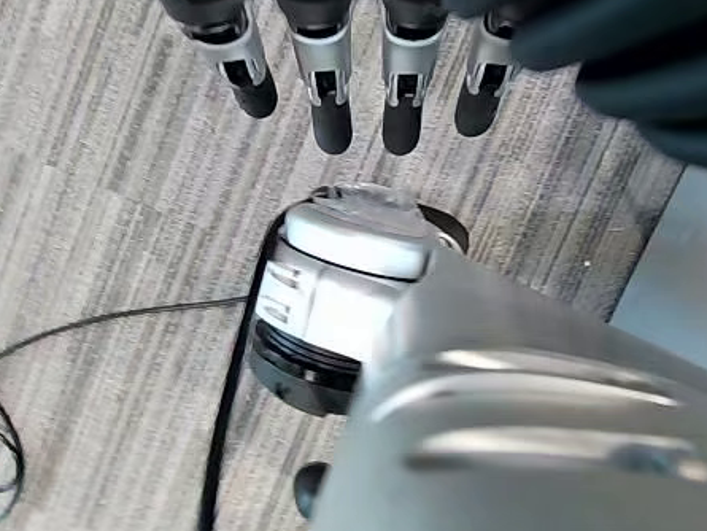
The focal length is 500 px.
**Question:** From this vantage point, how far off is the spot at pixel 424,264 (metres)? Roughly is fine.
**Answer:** It's roughly 0.22 m from the lens.

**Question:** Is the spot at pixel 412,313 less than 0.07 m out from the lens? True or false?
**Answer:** false

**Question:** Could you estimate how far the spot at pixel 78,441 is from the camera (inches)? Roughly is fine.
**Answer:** Maybe 25 in.

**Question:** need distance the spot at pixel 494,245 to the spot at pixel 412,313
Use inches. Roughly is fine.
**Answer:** Close to 16 in.

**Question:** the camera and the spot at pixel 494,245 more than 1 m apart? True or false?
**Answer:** false

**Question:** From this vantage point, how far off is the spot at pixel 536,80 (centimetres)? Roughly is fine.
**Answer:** That's 54 cm.

